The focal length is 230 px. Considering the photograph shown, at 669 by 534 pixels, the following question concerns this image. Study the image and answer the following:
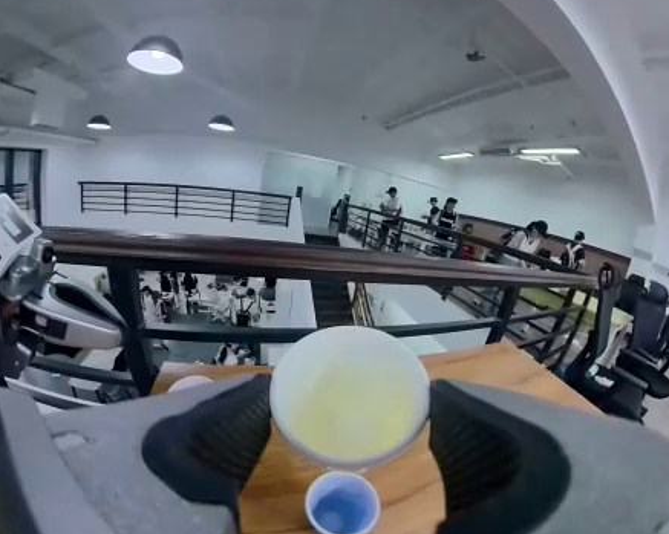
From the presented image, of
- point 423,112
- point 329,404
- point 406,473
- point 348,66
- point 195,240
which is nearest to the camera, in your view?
point 329,404

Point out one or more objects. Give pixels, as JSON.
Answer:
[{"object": "blue cup", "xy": [345, 504]}]

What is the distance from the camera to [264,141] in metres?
4.785

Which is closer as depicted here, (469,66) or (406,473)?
(406,473)

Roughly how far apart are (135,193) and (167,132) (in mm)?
1662

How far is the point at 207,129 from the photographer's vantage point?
4.259 m

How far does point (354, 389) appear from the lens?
94mm

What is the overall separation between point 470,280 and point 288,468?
698 mm

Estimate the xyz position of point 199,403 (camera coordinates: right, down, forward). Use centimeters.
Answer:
(-4.0, 4.0, 5.8)

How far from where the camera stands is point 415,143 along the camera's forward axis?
578.0cm

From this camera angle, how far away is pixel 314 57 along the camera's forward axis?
309.1cm

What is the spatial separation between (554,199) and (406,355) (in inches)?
237.28

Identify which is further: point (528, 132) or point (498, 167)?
point (498, 167)

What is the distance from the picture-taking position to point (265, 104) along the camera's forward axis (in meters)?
4.387

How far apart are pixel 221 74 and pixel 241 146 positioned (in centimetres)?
162.2

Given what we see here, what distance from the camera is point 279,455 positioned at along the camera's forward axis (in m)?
0.279

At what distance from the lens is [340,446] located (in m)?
0.078

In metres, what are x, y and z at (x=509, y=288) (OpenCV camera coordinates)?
(0.722, 0.091, 0.816)
